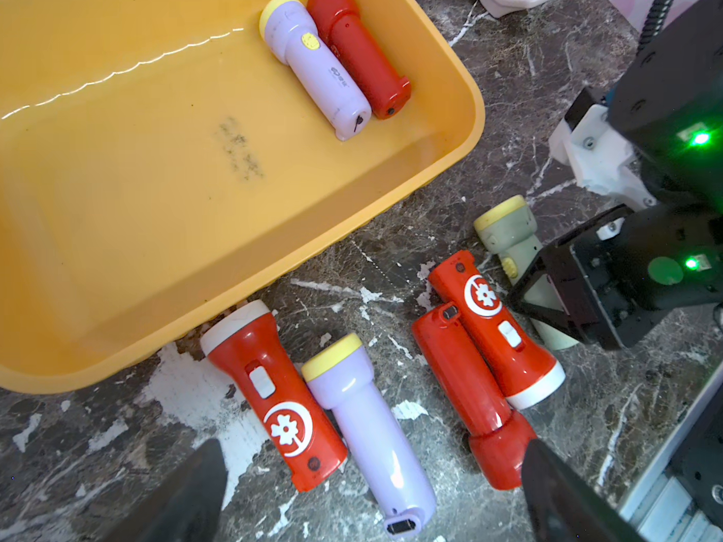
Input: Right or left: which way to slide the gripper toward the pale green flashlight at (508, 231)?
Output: right
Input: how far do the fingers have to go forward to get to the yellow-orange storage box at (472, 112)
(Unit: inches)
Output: 9 in
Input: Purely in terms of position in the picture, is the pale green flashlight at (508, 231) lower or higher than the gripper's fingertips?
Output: higher
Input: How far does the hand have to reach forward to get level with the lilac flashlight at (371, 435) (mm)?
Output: 92 mm
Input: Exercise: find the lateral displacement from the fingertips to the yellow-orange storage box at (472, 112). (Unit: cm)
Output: right 8 cm
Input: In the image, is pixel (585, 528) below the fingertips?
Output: yes
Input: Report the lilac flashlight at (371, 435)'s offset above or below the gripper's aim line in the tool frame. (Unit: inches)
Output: down 4 in
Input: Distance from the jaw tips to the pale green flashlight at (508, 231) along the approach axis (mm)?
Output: 204 mm
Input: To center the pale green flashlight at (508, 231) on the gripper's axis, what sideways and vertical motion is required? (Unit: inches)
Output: right 4 in, then down 1 in
